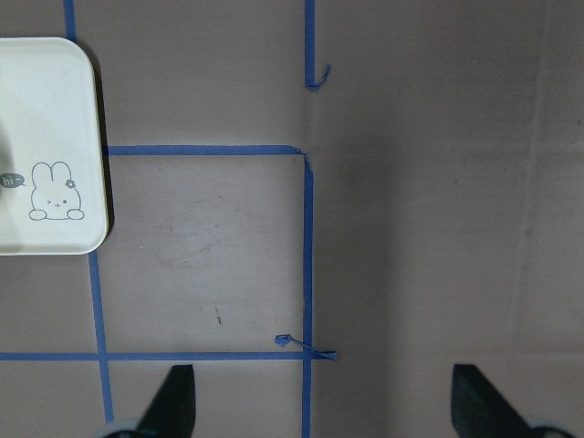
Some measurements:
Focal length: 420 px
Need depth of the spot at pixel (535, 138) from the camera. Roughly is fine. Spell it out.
Forty-five centimetres.

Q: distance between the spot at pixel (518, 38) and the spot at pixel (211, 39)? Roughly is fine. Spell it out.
Thirty-one centimetres.

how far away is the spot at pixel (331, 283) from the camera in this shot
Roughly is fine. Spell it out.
Forty-eight centimetres.

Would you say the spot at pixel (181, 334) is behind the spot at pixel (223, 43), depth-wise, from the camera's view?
Yep.

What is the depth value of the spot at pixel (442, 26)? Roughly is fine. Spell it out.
Forty-three centimetres.

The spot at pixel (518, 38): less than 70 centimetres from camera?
Yep.

